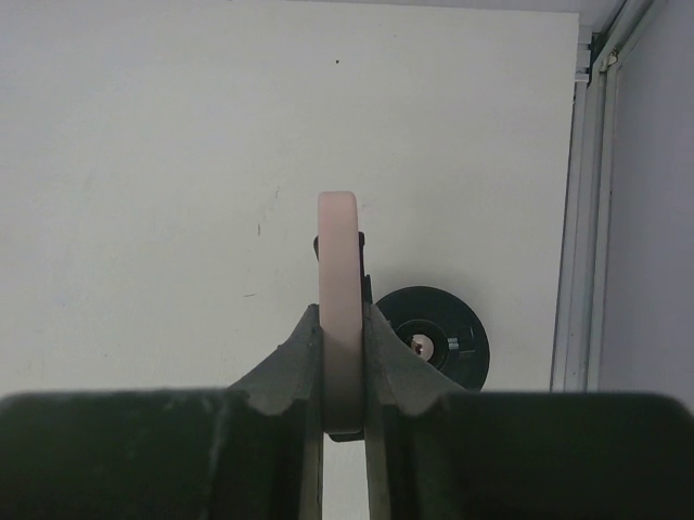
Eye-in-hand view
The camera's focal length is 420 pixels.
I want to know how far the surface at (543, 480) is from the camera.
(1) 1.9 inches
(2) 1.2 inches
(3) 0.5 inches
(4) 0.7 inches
(2)
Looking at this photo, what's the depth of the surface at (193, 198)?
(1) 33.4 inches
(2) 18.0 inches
(2)
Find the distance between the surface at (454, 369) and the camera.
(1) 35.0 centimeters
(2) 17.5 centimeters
(1)
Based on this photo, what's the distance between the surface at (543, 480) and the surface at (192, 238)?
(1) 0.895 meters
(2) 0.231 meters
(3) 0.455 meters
(3)
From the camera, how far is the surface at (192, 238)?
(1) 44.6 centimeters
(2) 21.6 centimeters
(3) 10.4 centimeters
(1)
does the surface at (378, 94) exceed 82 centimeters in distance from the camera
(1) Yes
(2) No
(2)
